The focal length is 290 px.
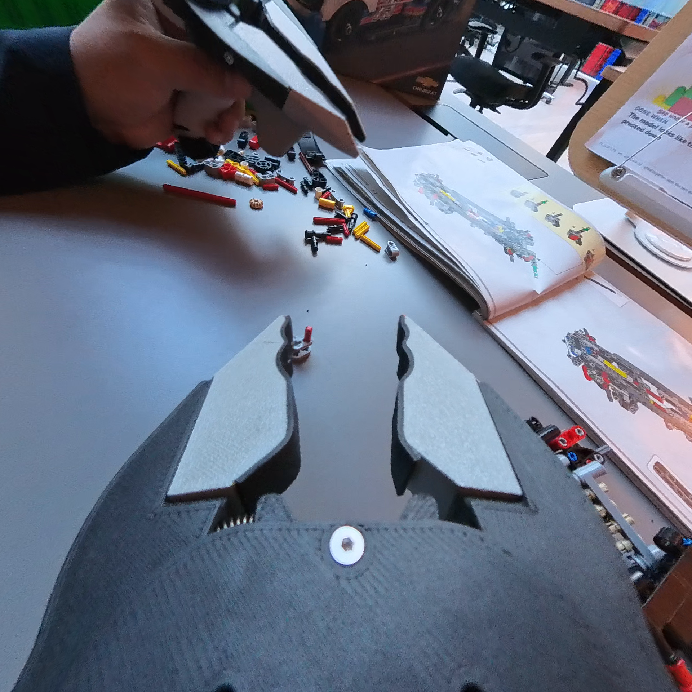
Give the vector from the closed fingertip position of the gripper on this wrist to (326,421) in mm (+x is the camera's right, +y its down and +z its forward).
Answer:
(-11, 60, 23)

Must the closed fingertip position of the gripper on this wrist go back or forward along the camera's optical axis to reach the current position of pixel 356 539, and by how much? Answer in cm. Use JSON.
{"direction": "back", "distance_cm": 10.1}

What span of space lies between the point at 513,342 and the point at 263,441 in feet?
0.761

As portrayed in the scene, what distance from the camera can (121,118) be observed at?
0.213 m

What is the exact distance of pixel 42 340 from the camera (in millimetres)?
168

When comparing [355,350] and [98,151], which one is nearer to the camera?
[355,350]

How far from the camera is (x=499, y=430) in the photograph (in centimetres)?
7.6

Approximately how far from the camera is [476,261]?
0.864 ft

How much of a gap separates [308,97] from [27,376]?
234 millimetres

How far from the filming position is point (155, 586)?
1.76 inches

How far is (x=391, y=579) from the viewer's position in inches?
1.80

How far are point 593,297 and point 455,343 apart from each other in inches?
7.22

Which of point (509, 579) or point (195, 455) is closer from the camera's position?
point (509, 579)

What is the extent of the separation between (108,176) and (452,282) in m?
0.324

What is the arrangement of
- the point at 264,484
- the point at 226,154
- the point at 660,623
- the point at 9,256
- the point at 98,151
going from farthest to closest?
1. the point at 226,154
2. the point at 98,151
3. the point at 9,256
4. the point at 660,623
5. the point at 264,484

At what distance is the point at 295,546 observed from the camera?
4.9cm

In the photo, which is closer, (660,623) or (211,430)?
(211,430)

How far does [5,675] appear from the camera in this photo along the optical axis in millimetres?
102

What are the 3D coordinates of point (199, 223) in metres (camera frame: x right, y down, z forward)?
(-0.125, -0.104, 0.248)

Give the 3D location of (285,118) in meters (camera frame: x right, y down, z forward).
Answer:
(-0.043, -0.163, 0.207)

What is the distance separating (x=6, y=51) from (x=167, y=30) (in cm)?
10.0

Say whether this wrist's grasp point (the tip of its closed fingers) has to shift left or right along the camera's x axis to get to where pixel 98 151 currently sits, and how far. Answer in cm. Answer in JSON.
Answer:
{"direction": "left", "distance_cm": 19.5}

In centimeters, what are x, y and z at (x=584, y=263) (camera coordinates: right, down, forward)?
(24.2, -8.4, 29.5)

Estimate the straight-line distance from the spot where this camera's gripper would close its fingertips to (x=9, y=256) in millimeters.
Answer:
233

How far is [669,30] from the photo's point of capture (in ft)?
0.950

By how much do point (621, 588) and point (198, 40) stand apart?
27.5 centimetres

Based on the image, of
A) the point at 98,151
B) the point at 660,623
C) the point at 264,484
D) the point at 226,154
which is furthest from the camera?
the point at 226,154
